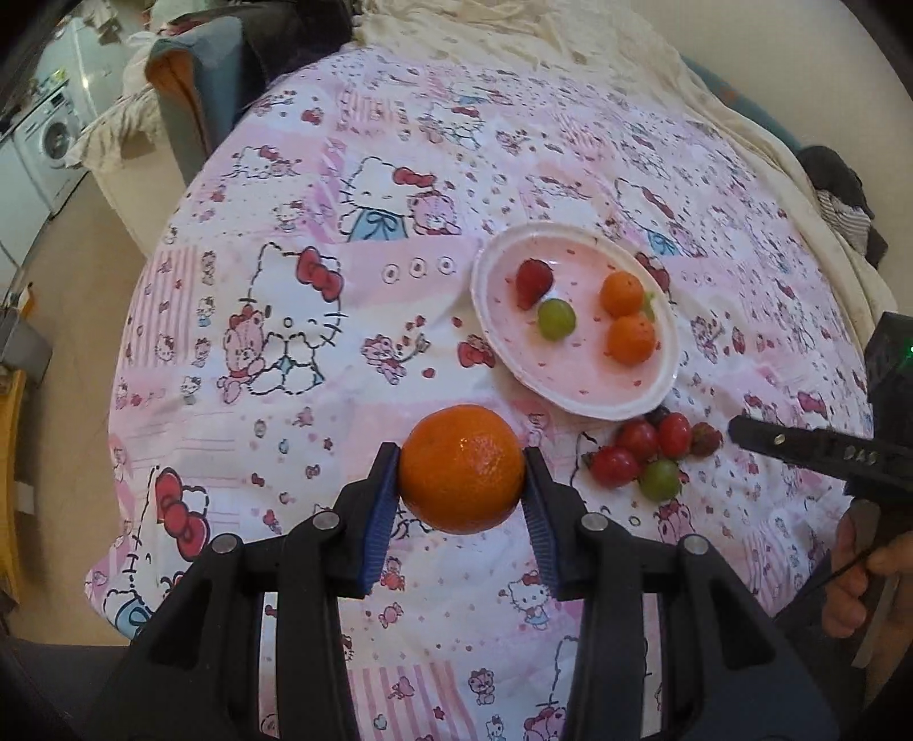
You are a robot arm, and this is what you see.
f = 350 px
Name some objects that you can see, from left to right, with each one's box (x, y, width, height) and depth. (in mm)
pink plate: [471, 222, 209, 199], 273 mm
red strawberry: [515, 259, 39, 52], 278 mm
green round fruit: [538, 298, 38, 43], 267 mm
red round fruit: [588, 446, 53, 42], 225 mm
red round fruit: [616, 418, 43, 45], 235 mm
green round fruit: [639, 459, 42, 44], 216 mm
red round fruit: [657, 413, 35, 47], 225 mm
red strawberry: [690, 422, 33, 36], 238 mm

